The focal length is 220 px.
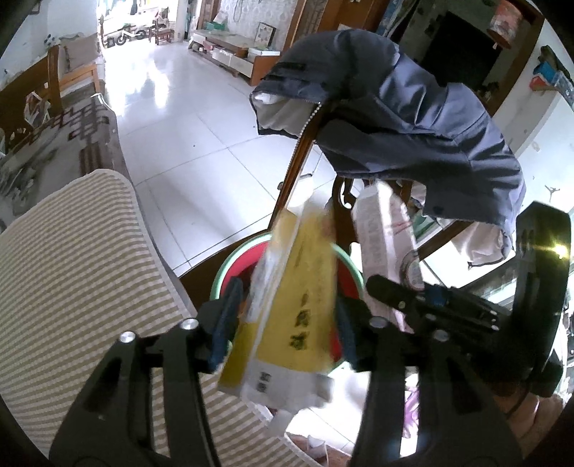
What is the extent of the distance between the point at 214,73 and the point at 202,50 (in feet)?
2.833

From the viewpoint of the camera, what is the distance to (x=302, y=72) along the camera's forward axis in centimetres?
33.9

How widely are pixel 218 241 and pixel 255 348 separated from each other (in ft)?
3.347

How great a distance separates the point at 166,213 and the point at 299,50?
1010 millimetres

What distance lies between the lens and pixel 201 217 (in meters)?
1.091

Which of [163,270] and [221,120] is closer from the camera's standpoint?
[163,270]

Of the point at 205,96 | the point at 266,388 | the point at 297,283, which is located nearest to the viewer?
the point at 266,388

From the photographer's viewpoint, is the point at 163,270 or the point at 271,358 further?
the point at 163,270

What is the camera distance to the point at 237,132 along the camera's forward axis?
4.944ft

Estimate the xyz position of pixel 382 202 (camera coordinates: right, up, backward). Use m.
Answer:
(0.083, 0.026, -0.179)

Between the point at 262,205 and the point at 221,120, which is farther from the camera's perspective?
the point at 221,120

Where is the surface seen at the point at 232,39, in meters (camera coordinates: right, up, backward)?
(-0.705, 2.494, -1.954)

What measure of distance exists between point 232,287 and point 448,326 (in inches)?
4.56

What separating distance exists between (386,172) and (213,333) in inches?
15.46

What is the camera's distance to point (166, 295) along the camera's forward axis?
0.202 metres

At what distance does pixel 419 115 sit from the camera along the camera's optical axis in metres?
0.253

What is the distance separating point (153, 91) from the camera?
1.614m

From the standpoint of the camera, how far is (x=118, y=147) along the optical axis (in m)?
0.302

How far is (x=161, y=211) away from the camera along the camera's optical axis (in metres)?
1.038

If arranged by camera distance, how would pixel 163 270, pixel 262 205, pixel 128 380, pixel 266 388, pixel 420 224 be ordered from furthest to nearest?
pixel 420 224
pixel 262 205
pixel 163 270
pixel 266 388
pixel 128 380

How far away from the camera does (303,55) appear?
325 mm

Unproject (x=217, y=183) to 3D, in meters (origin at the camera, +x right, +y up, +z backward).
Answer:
(-0.409, 0.289, -1.223)

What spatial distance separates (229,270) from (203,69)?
9.411ft
